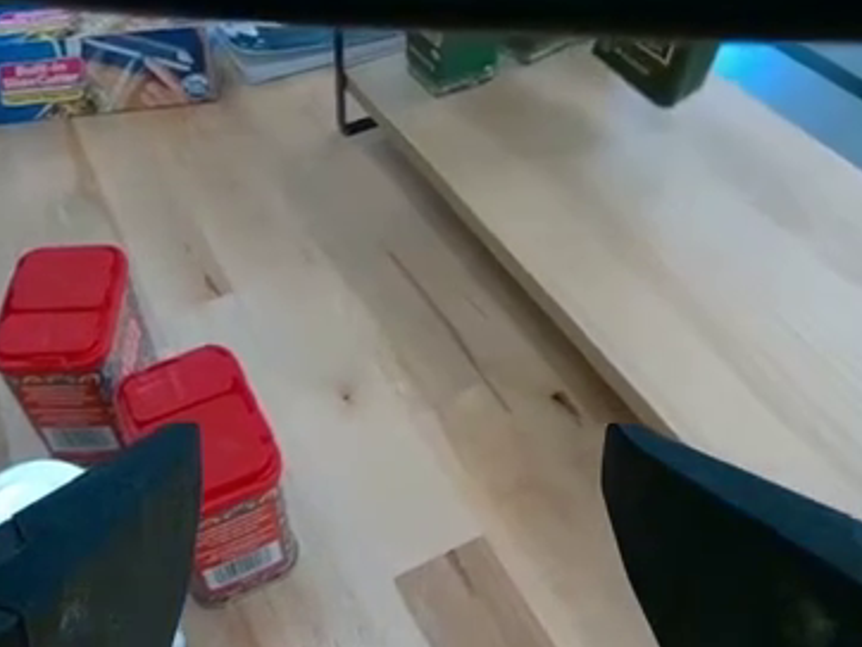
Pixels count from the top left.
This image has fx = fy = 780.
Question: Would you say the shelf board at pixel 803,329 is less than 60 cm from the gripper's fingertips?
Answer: yes

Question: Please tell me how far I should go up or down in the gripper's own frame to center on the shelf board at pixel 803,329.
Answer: 6.4 cm down

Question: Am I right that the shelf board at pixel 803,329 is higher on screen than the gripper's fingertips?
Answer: yes

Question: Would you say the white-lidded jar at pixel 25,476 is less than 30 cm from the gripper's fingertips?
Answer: yes

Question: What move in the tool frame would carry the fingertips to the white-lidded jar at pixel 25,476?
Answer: 10.3 cm left, 6.7 cm down, 10.2 cm forward

